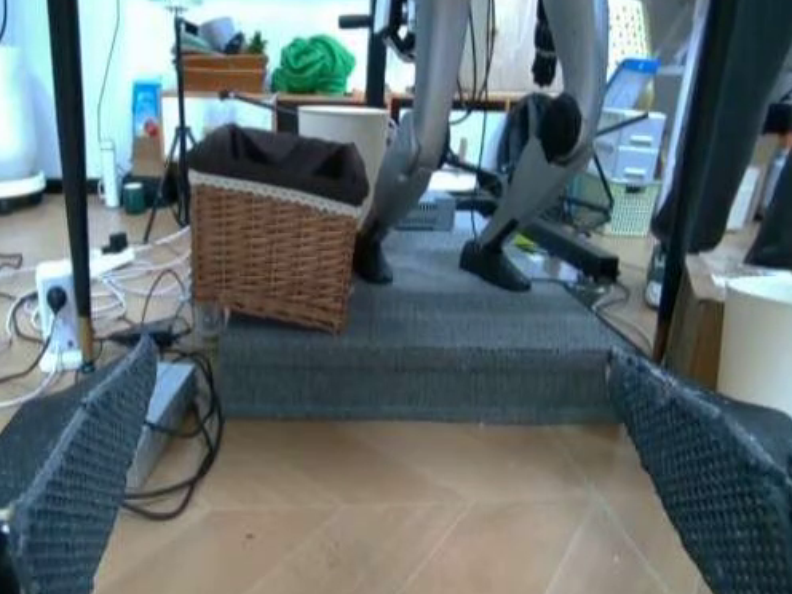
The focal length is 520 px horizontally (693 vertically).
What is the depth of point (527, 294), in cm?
116.4
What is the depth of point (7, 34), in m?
2.308
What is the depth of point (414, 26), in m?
1.049
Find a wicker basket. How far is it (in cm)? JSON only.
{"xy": [273, 249], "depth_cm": 91.6}
